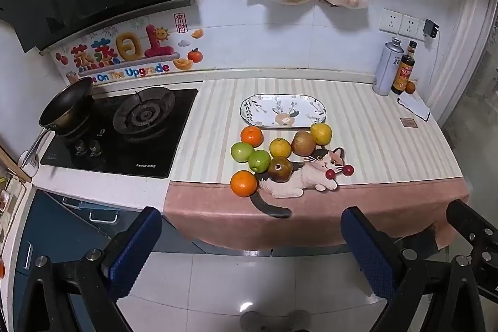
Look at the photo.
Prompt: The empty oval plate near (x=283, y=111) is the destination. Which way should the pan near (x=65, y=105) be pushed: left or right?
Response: right

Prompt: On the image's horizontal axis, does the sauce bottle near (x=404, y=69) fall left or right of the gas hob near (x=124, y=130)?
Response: right

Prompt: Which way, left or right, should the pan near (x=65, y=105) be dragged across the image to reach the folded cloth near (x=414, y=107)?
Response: right

